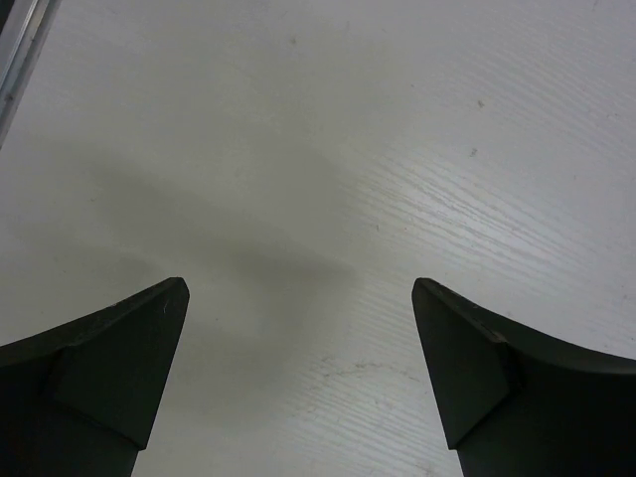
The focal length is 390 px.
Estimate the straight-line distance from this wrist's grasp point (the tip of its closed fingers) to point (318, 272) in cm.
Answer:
4.7

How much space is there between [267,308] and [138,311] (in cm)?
9.0

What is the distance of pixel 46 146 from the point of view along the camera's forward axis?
0.589ft

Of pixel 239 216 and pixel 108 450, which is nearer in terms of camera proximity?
pixel 108 450

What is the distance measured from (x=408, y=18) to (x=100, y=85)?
0.151 meters

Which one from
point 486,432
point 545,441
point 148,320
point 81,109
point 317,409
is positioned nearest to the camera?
point 545,441

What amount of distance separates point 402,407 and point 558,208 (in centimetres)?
13.4

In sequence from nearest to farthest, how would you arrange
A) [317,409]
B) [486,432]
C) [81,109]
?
[486,432]
[81,109]
[317,409]

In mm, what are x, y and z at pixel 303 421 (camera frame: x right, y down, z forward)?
(-4, 93, 202)

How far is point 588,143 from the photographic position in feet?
0.658

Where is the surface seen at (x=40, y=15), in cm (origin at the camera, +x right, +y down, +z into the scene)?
(-12.3, -10.4, 17.5)

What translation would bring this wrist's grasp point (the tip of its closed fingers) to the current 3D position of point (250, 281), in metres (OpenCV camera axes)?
(-0.025, 0.002, 0.044)

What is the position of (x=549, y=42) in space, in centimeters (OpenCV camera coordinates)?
(12.1, -10.2, 19.4)

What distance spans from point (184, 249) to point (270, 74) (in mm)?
94

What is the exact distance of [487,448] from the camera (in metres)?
0.088

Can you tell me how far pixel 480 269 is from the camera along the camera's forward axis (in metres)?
0.202

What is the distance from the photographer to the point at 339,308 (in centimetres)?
19.8

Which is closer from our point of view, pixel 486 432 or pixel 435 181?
pixel 486 432

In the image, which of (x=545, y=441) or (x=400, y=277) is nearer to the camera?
(x=545, y=441)

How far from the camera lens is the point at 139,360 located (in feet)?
0.365

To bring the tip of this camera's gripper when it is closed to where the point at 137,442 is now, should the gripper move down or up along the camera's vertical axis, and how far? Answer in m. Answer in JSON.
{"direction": "down", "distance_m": 0.041}

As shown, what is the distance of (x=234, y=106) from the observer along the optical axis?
0.606 feet

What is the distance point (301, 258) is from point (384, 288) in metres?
0.045

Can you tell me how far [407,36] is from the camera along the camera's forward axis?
188 mm

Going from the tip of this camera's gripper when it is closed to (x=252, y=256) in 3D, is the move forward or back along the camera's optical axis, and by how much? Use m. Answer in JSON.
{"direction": "forward", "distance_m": 0.042}

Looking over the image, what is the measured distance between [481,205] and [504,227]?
1.7 cm

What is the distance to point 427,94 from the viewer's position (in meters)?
0.192
